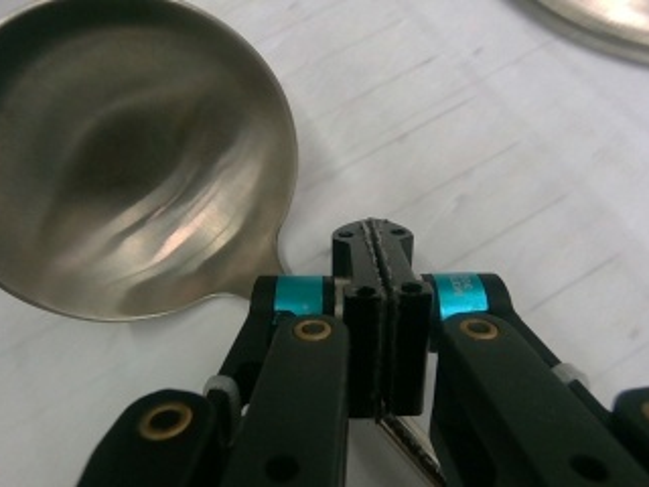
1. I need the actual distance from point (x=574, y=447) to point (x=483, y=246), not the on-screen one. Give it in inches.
About 2.8 inches apart.
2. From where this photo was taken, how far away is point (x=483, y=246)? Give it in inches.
Estimated at 4.4 inches.
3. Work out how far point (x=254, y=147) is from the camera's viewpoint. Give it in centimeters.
The camera is 9.6 centimeters from point (x=254, y=147).
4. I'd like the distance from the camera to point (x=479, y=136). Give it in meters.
Approximately 0.125 meters.
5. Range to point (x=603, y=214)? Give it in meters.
I'd say 0.112 meters.
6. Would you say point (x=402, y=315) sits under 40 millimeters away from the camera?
nope
